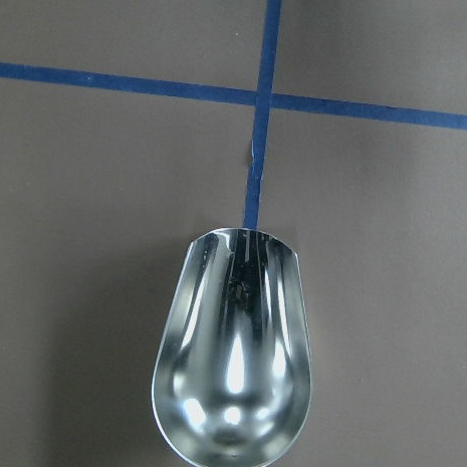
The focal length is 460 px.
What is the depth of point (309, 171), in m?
0.322
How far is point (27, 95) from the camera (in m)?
0.313
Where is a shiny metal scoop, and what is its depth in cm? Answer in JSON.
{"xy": [232, 389], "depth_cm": 29.5}
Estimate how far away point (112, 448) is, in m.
0.319
